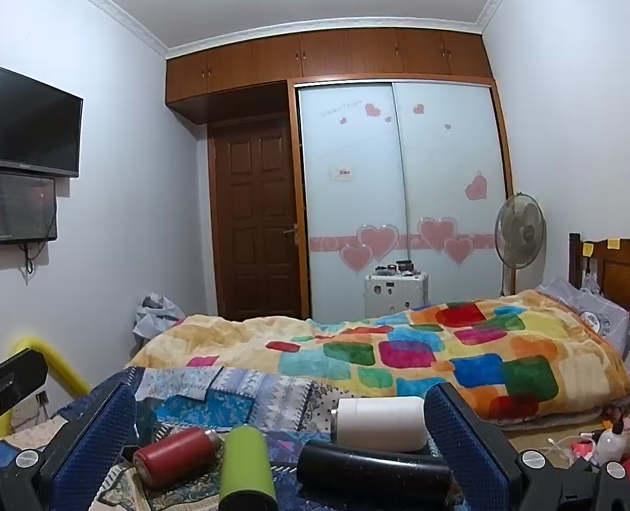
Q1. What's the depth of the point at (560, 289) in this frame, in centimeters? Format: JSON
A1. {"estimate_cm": 118.2}

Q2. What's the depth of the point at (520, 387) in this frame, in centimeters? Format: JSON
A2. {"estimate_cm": 72.3}

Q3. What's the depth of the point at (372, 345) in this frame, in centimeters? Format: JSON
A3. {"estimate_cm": 98.0}

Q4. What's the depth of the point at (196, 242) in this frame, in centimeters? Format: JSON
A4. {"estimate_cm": 294.1}

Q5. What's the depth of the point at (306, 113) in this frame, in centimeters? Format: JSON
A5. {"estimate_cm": 234.7}

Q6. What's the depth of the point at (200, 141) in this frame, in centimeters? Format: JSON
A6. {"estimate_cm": 304.6}

